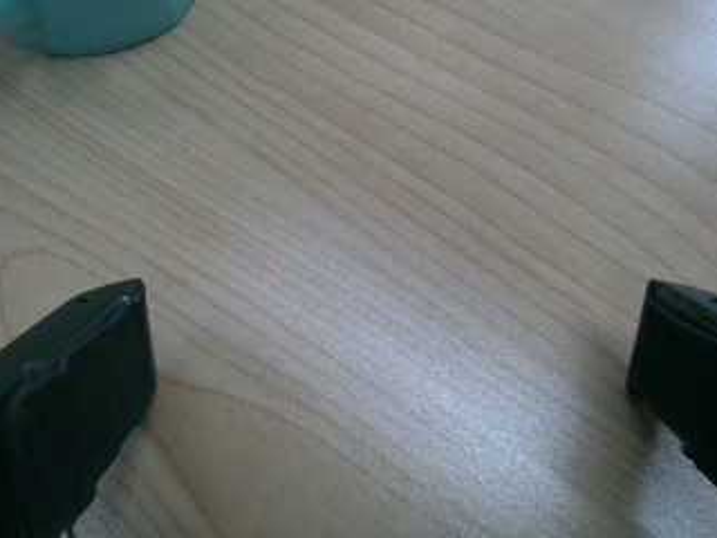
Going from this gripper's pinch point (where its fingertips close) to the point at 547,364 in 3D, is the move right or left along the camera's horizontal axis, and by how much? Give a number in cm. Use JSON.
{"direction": "right", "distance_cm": 3.2}

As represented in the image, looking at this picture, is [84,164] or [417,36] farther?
[417,36]

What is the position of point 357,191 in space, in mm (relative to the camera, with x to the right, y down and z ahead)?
(0, -19, 117)

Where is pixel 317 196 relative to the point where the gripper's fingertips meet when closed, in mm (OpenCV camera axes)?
(-16, -26, 4)

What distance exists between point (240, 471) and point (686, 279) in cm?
10.2

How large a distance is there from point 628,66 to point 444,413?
0.369ft

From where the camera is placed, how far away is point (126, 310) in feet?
0.23

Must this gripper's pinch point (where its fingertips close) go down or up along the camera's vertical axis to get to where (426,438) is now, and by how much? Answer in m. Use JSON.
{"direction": "down", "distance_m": 0.024}

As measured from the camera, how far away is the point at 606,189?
11.9 cm

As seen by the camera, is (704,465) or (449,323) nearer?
(704,465)

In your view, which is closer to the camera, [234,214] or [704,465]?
[704,465]

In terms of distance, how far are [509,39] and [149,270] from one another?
0.12 m

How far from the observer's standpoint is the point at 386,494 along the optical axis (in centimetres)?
8.8

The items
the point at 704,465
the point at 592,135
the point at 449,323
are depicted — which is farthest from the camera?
the point at 592,135

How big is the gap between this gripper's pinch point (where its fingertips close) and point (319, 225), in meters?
0.02

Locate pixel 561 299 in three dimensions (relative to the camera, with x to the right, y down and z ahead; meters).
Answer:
(0.044, 0.007, 0.106)

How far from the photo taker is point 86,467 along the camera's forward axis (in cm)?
6.4

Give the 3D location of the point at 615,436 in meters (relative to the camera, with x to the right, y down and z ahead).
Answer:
(0.049, 0.032, 0.093)

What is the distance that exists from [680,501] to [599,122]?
0.295 ft

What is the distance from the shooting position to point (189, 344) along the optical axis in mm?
100

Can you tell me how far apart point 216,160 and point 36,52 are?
6.9 centimetres

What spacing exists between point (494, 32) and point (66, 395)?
0.14 meters

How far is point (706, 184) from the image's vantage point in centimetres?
12.0

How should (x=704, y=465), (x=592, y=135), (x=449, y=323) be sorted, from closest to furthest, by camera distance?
(x=704, y=465) → (x=449, y=323) → (x=592, y=135)

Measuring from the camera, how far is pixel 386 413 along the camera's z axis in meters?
0.09

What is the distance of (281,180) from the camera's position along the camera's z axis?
0.12 meters

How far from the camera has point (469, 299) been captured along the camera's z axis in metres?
0.10
